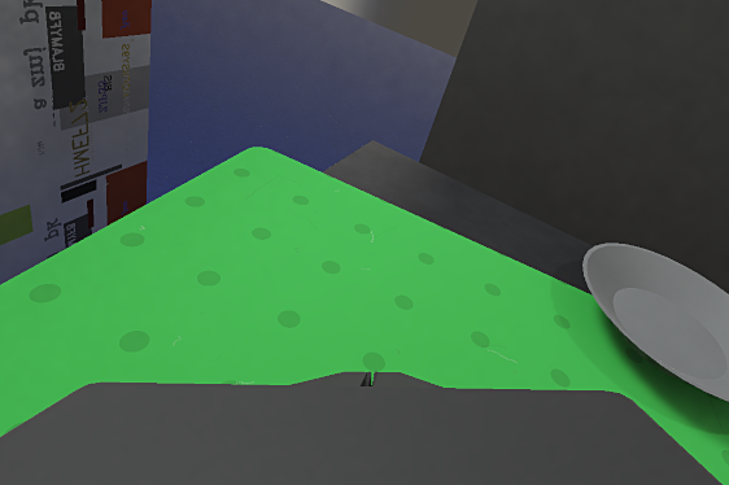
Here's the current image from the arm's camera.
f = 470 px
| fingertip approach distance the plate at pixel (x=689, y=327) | 167 millimeters. |
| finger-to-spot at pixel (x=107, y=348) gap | 117 millimeters. |
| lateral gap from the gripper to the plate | Right 213 millimeters. |
